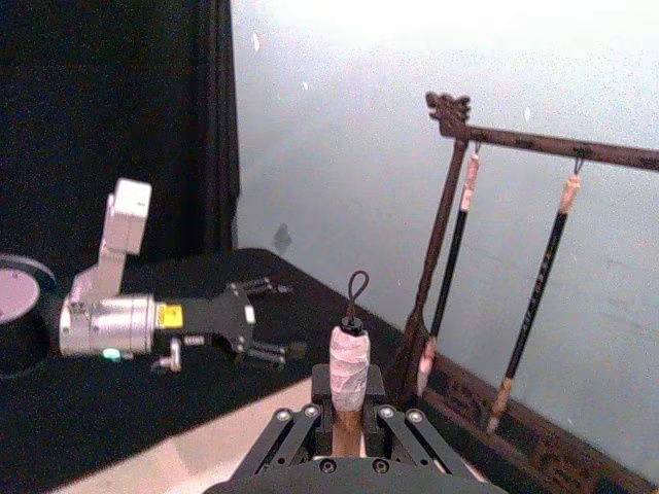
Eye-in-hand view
Q1. What's the front-to-back distance from the spot at pixel column 459, row 44 to the spot at pixel column 240, row 218, relative to the camera? I need it in cm.
A1. Around 52.4 centimetres, I think.

Q2. What's the front-to-back distance from the spot at pixel column 293, row 178 to the spot at pixel column 248, row 215, relative to the camera? I need it in cm.
A2. Around 16.8 centimetres, I think.

Q3. What's the front-to-back distance from the spot at pixel column 326, row 473 to the spot at pixel column 543, row 171, relative to the camera? I need it in cm.
A3. Around 37.9 centimetres, I think.

Q4. Along the viewing direction, how far away is the spot at pixel column 221, row 427? I need it in cm.
A4. About 45.0 centimetres.

Q5. What's the straight distance from the spot at pixel column 248, row 215 over to the spot at pixel column 221, row 427? I need it in cm.
A5. I'd say 63.4 centimetres.

Q6. Tell me the distance between the spot at pixel column 459, row 44 and the spot at pixel column 326, row 473. I need it in cm.
A6. My estimate is 56.1 centimetres.

Q7. need distance the spot at pixel column 240, row 218 to the spot at pixel column 293, row 178
I need it in cm.
A7. ~26.4 centimetres

